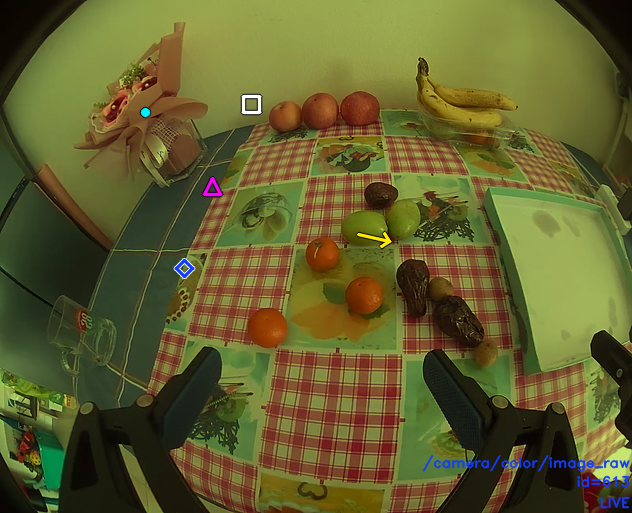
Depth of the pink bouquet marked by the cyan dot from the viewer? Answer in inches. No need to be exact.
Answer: Its depth is about 10 inches.
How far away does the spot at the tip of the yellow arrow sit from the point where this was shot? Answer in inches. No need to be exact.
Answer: 11 inches, roughly.
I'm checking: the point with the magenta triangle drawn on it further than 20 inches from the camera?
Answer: No
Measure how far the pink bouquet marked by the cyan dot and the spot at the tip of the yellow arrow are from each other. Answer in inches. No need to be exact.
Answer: It's about 17 inches.
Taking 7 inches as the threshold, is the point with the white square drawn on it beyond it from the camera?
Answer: Yes
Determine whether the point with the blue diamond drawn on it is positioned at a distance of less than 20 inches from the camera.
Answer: Yes
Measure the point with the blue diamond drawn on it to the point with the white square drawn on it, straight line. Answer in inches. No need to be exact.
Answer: Around 17 inches, point to point.
